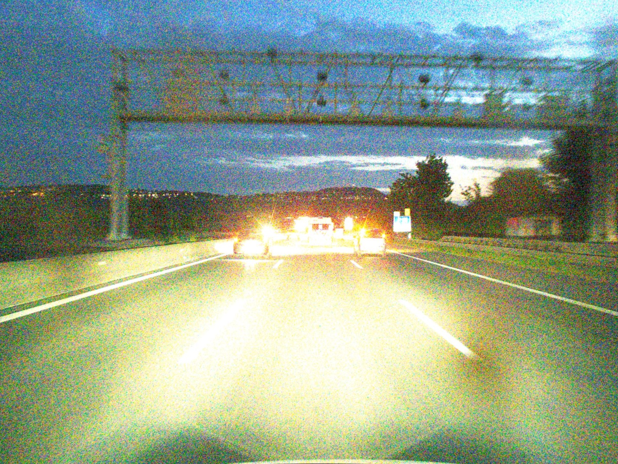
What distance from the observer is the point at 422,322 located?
413 inches

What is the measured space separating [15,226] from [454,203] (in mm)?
49747

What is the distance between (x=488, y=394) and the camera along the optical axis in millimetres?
5892

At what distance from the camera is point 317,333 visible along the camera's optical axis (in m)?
9.29

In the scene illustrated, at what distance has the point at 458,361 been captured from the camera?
745cm

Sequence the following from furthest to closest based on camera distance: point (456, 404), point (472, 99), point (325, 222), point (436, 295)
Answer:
point (325, 222) > point (472, 99) > point (436, 295) > point (456, 404)

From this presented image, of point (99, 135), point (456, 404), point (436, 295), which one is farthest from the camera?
point (99, 135)

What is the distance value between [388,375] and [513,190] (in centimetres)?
4183

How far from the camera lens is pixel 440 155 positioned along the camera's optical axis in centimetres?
7926

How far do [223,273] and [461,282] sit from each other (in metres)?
8.05

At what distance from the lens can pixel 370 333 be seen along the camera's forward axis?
30.6 ft

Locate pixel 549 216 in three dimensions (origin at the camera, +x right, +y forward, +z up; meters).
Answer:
(14.03, 36.24, 0.85)

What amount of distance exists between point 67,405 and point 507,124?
20261 millimetres

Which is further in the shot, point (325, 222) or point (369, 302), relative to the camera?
point (325, 222)

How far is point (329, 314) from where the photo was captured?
448 inches

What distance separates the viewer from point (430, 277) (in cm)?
2099

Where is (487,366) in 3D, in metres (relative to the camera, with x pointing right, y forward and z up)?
(2.05, 7.14, -1.47)

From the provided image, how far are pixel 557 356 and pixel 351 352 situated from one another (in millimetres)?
2571

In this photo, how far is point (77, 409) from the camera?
530 cm

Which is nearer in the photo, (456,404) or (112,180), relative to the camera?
(456,404)

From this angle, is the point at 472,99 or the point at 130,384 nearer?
the point at 130,384

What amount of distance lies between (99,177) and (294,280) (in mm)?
8538

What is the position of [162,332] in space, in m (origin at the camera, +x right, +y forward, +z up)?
(-2.16, 9.24, -1.42)
